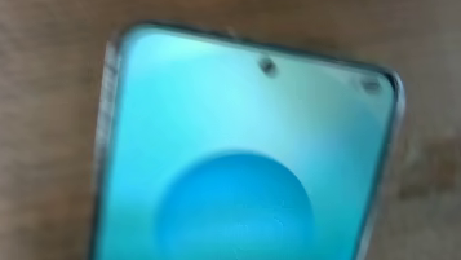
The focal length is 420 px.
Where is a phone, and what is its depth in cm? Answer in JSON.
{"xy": [247, 126], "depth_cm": 10.8}
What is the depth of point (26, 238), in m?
0.11
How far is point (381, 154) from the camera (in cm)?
11.6
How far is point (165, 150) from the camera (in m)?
0.11
